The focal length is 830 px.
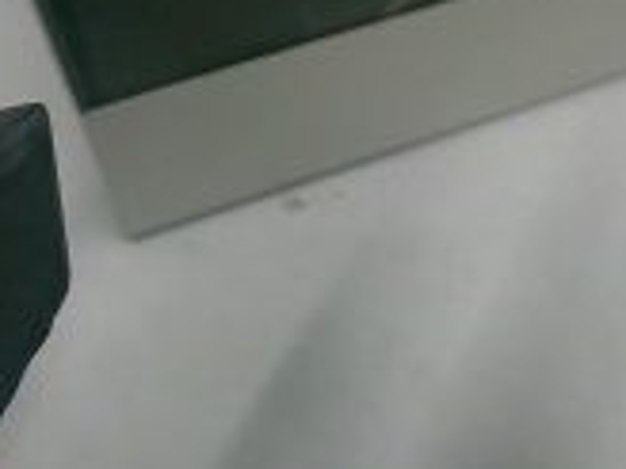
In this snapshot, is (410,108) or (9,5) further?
(9,5)

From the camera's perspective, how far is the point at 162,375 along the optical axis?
5.48 inches

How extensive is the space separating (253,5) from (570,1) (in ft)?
0.200

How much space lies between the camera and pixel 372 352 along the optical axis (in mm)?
140

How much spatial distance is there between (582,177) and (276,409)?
0.234ft

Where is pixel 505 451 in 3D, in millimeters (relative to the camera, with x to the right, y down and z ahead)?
(30, 34, 131)

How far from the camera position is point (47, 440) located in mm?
135

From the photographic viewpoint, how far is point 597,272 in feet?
0.475

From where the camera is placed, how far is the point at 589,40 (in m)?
0.156

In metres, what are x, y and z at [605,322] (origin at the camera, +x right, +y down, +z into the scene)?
(0.050, 0.015, 0.140)

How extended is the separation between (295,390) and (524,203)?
54 millimetres

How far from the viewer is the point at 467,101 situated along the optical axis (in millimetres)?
156

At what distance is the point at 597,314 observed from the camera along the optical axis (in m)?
0.141

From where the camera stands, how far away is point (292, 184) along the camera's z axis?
0.156 meters

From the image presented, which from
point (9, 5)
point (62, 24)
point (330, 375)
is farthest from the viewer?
point (9, 5)

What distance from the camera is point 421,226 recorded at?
0.151 metres

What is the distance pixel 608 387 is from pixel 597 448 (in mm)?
10

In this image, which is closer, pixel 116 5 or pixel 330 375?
pixel 116 5

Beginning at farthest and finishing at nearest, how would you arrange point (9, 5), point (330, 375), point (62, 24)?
point (9, 5) → point (330, 375) → point (62, 24)

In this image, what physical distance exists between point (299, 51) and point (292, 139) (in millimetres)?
19

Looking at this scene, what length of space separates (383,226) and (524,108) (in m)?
0.040

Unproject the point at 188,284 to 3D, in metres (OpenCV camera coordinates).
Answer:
(-0.022, 0.008, 0.147)
